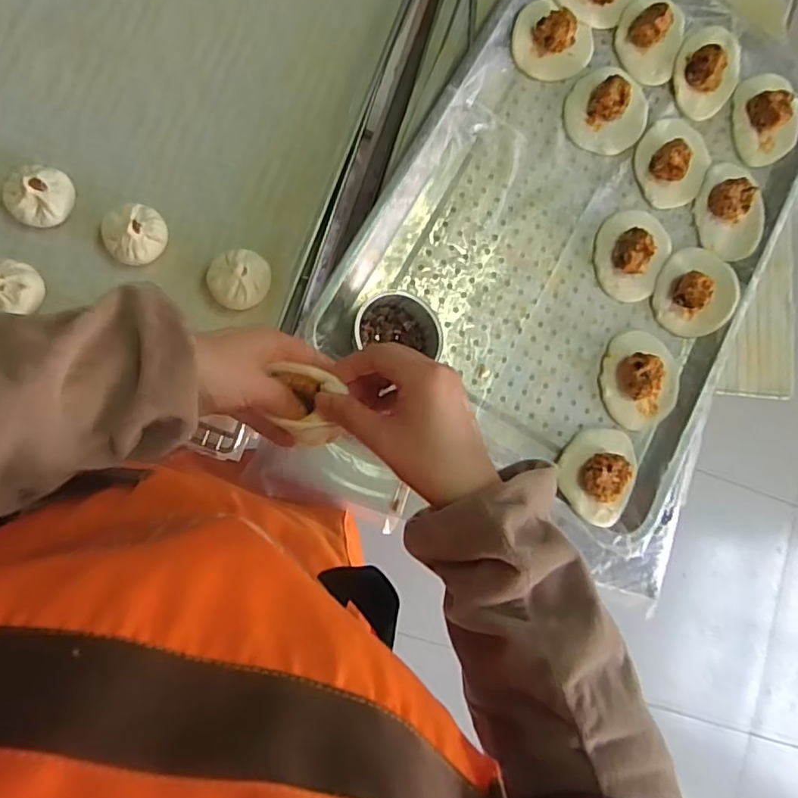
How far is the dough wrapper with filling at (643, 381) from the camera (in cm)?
58.3
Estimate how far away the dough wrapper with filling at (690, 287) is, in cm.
60.1
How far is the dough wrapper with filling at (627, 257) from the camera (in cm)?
59.7
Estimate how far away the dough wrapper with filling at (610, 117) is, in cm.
60.6
